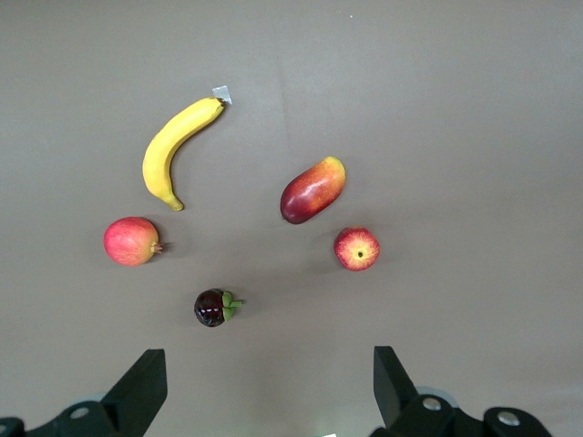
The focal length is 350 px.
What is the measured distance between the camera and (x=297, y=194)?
0.522 m

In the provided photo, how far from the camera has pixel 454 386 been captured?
0.647 m

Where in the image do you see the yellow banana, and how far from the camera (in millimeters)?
(174,150), 541 millimeters

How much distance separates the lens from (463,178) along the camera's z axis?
1.870 ft

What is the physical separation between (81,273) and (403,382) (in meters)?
0.630

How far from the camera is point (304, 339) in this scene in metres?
0.627

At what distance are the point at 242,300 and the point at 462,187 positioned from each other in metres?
0.413

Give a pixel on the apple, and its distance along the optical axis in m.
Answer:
[355,248], 0.536 m

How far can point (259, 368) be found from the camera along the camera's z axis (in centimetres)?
63.9

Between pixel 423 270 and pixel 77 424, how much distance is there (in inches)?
22.70

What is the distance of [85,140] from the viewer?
0.557m

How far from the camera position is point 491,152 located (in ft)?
1.843

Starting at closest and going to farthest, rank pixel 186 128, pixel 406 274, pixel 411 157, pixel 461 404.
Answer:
pixel 186 128 < pixel 411 157 < pixel 406 274 < pixel 461 404

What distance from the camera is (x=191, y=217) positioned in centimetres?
58.2

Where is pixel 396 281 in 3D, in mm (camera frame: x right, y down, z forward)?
(176, 102, 605)

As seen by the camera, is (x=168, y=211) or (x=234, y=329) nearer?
(x=168, y=211)

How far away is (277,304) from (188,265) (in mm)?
167

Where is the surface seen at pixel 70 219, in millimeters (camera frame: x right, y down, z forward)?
(-372, -4, 583)

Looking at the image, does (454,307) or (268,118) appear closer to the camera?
(268,118)
